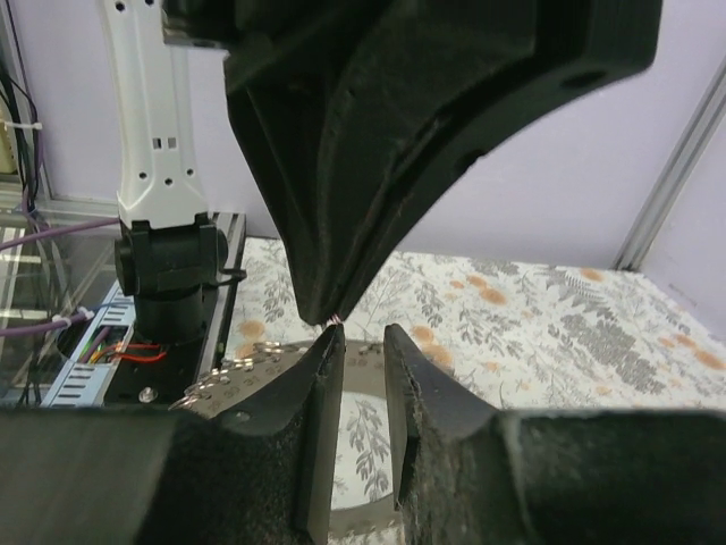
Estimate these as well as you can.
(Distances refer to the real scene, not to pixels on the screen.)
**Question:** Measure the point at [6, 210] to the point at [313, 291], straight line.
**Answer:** 69.3 centimetres

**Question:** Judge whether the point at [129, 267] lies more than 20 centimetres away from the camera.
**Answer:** yes

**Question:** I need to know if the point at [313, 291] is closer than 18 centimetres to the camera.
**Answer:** yes

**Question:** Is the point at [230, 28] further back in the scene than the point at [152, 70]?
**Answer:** no

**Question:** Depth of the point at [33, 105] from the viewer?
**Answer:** 58.9 centimetres

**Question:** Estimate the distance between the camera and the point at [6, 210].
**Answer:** 61.9 centimetres

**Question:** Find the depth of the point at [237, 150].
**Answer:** 66.5 centimetres

